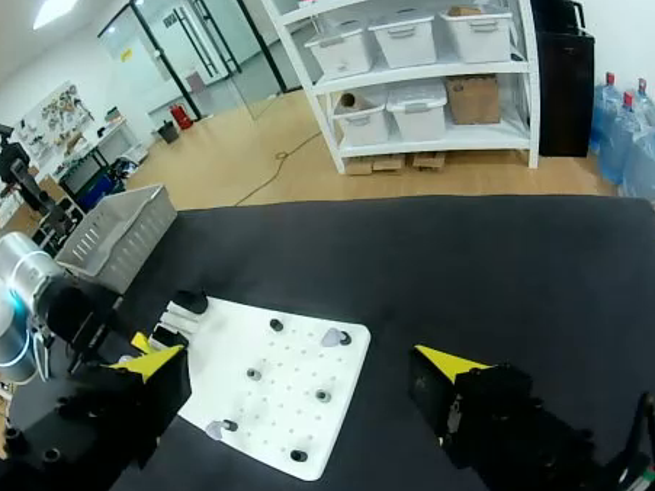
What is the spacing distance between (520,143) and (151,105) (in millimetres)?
4769

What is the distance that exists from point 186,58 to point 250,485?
450.7 centimetres

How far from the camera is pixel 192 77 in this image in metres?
3.52

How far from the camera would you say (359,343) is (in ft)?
0.93

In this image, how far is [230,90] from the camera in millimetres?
3600

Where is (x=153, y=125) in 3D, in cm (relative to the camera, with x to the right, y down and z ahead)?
(-273.6, -191.2, 403.8)

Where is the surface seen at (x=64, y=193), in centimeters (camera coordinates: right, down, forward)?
(-270.3, -53.8, 227.9)

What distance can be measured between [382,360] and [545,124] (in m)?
1.62

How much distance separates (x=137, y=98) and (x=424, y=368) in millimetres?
5146

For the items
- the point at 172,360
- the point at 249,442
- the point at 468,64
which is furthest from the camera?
the point at 468,64

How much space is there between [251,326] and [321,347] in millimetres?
93

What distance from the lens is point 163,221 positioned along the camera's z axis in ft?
1.87

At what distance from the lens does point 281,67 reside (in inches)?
126.34

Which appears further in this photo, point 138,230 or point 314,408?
point 138,230

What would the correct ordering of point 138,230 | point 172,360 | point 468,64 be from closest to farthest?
point 172,360, point 138,230, point 468,64

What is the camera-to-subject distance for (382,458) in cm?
20.6

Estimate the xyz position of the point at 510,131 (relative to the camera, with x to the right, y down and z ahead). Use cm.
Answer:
(98.4, -60.4, 135.0)

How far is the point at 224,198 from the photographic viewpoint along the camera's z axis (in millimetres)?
2142

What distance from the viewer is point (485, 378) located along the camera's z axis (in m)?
0.07

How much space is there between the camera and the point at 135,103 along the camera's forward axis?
3646mm

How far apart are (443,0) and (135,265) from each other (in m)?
1.86

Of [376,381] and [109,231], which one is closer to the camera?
[376,381]

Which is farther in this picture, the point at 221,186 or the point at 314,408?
the point at 221,186
